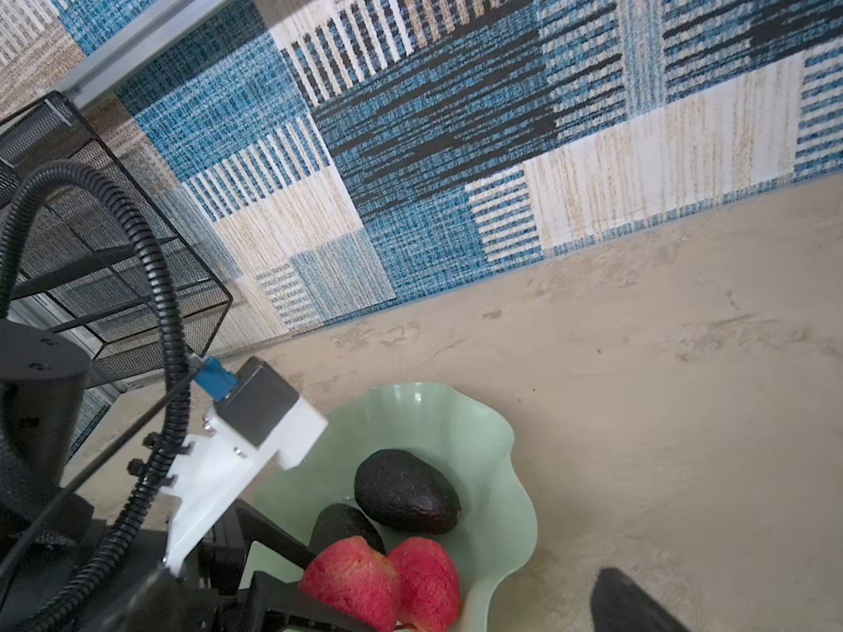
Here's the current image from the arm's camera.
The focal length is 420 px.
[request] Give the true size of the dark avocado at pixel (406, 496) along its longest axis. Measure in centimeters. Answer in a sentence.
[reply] It's about 8.7 centimeters long.
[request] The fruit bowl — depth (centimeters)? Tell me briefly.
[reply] 35.5 centimeters.
